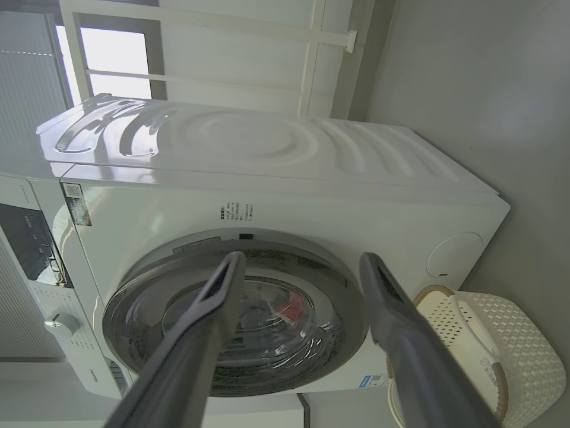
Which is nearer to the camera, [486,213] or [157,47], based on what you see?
[486,213]

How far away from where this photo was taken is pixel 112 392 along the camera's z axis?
0.677m

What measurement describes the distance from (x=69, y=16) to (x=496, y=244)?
4.745 ft

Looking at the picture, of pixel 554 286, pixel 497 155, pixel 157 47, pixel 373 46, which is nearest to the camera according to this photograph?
pixel 554 286

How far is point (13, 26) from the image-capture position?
133.0 cm

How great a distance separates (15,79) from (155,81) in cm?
75.6

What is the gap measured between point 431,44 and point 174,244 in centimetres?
82.9

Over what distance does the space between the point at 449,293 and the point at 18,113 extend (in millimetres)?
2015

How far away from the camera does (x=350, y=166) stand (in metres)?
0.548

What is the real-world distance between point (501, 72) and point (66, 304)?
3.002 feet

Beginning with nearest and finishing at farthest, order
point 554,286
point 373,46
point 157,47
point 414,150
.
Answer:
point 554,286, point 414,150, point 373,46, point 157,47

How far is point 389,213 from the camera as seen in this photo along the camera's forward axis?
463mm

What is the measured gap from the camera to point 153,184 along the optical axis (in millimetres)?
403

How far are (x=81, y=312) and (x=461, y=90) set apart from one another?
2.983 ft

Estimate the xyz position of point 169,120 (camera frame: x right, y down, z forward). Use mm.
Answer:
(-241, -194, 630)

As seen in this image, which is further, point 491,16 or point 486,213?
point 491,16

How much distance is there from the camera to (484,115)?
601 mm

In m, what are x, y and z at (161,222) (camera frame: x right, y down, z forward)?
(-0.181, 0.012, 0.432)

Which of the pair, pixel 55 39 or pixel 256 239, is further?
pixel 55 39

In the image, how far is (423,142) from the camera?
75.8cm

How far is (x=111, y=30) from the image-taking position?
3.944ft

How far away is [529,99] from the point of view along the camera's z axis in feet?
1.643

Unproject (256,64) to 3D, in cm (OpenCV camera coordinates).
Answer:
(-12.3, -62.7, 128.1)
